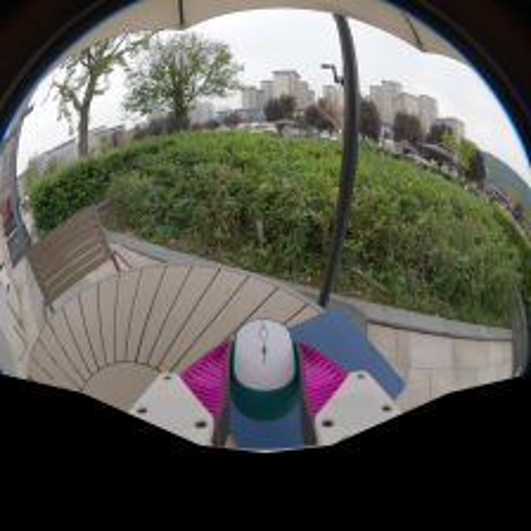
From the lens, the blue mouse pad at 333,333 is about 323 mm away.
